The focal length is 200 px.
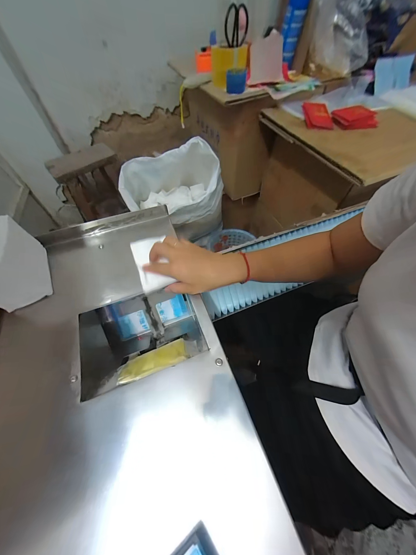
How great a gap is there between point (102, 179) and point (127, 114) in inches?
18.33

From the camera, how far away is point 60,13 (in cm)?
66.2

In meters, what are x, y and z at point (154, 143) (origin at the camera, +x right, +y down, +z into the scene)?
(-0.394, -0.979, 1.415)

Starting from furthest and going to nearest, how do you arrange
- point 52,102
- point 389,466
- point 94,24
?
point 52,102 → point 94,24 → point 389,466

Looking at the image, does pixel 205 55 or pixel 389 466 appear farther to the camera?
pixel 205 55

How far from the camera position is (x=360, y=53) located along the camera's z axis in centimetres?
65.0

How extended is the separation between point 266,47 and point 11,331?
1.060m

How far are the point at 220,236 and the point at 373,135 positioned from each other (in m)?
0.678

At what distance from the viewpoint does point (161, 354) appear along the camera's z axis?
312 millimetres

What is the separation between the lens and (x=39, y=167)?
110.5 cm

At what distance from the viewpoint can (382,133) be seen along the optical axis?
58.4cm

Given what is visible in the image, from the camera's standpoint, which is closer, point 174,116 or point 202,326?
point 202,326

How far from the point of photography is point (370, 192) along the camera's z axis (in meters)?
0.573

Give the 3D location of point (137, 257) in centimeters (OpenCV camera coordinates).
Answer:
(-12.8, -3.7, 35.5)

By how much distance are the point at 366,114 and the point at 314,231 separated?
1.609 feet

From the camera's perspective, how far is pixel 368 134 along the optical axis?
1.910 ft

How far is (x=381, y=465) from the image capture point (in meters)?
0.266

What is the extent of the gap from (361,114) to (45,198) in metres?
1.646

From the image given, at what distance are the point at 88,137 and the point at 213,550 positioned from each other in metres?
1.676

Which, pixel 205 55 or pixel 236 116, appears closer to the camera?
pixel 236 116

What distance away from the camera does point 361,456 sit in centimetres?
27.7

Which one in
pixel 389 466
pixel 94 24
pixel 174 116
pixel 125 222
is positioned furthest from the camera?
pixel 174 116

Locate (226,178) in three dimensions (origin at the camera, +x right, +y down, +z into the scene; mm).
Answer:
(102, -554, 1091)
